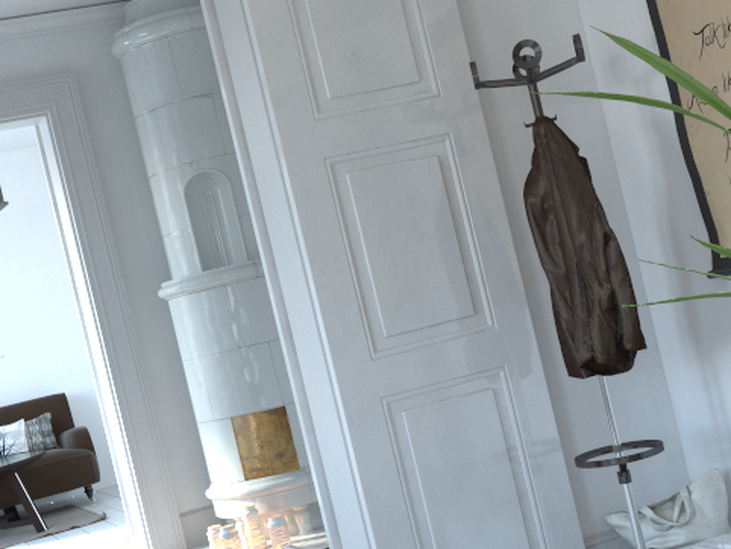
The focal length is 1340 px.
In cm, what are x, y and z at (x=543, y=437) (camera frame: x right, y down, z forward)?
(54, 50, 413)

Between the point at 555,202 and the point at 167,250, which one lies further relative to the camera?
the point at 167,250

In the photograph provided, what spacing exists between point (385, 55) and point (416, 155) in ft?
1.02

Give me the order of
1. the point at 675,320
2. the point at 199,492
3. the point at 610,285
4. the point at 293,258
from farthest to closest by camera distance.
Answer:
the point at 199,492, the point at 675,320, the point at 293,258, the point at 610,285

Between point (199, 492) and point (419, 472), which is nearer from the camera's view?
point (419, 472)

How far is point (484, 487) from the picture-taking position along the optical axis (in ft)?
13.2

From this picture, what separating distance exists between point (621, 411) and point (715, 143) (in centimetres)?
93

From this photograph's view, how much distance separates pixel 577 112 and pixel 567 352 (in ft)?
2.94

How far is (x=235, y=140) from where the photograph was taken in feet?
13.8

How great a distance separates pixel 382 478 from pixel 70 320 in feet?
23.5

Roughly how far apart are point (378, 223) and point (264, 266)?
45 cm

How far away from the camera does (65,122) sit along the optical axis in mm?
6737

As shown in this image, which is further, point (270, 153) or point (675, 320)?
point (675, 320)

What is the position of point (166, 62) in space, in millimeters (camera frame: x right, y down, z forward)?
(-966, -1024, 6486)

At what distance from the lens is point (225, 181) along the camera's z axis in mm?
6531

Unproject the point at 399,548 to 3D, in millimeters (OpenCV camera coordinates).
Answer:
(98, 795, 3907)

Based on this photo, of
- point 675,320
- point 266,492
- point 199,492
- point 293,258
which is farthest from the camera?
point 199,492

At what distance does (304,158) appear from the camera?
391 cm

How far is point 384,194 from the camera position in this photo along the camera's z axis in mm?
4001

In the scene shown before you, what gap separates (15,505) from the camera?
1033cm

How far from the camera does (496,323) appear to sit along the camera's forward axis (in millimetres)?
4104

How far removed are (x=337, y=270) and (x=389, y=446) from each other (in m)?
0.53

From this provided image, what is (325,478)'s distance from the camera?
13.8ft
